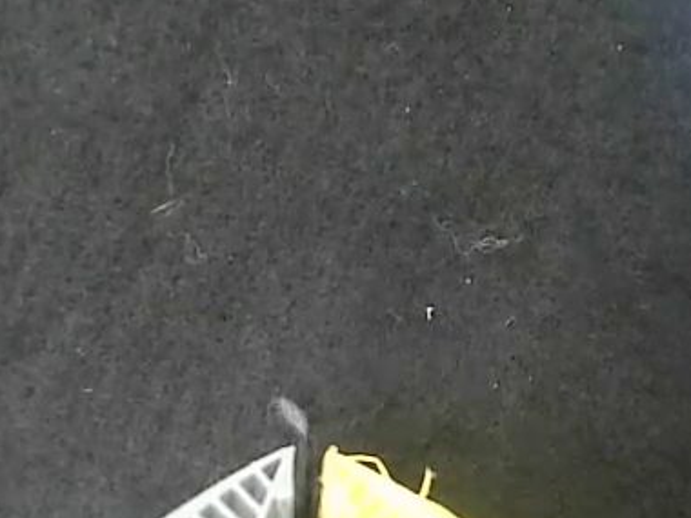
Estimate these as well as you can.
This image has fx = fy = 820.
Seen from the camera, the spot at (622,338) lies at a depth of 0.170 m.
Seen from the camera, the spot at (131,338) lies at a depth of 0.163 m.
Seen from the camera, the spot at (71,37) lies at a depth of 0.173 m.
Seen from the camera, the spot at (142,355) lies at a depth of 0.162 m.
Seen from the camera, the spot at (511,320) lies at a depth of 0.169 m.
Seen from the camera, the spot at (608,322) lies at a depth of 0.170 m.
